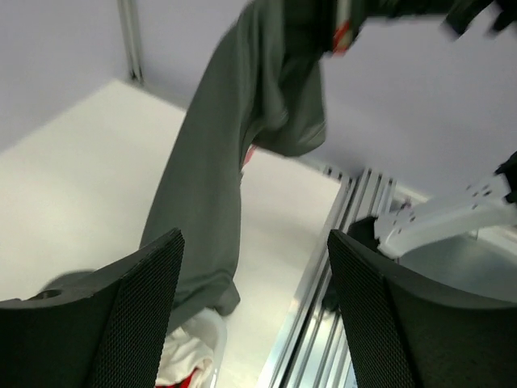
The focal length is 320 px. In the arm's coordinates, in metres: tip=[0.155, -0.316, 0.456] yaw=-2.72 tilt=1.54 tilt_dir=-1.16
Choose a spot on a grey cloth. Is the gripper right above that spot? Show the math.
Grey cloth: pixel (257, 96)
Spot straight below the gripper: (213, 370)
Gap right in the image ≈ 0.005 m
Gap up in the image ≈ 0.164 m
Image right, in the arm's axes = (cos(yaw), sin(yaw)) = (cos(-2.72), sin(-2.72)) = (-0.912, -0.409)
Image up, in the arm's axes = (-sin(yaw), cos(yaw)) = (0.409, -0.912)
Move = gap right × image right + gap up × image up = 0.005 × (-0.912, -0.409) + 0.164 × (0.409, -0.912) = (0.063, -0.152) m
New position = tip + move = (0.155, -0.316) + (0.063, -0.152) = (0.218, -0.468) m
Length of the move = √(0.063² + (-0.152)²) = 0.165 m
Lined up (within 0.02 m)? 0.165 ≥ 0.02, so no
